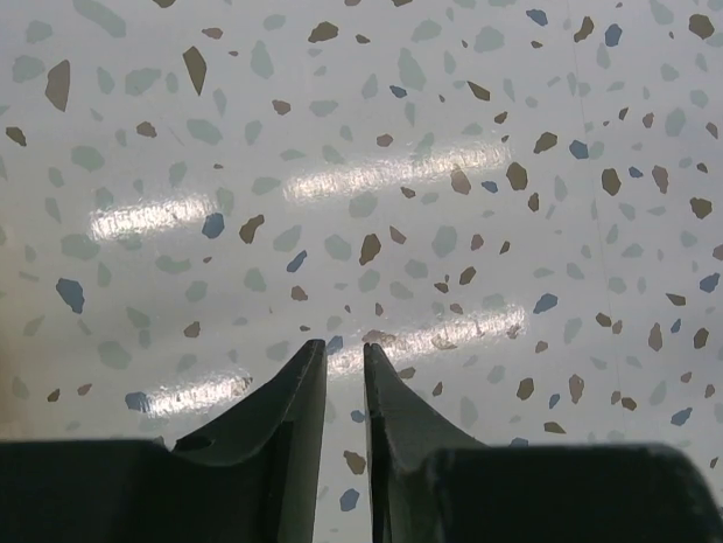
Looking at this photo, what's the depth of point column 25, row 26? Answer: 24.9 cm
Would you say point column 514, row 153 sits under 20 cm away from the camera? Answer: no
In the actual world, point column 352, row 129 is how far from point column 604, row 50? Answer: 18.4 cm
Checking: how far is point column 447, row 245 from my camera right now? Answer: 29.6 cm
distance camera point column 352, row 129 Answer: 28.1 cm
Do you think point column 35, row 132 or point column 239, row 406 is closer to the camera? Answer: point column 239, row 406
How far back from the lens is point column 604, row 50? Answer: 30.5 cm
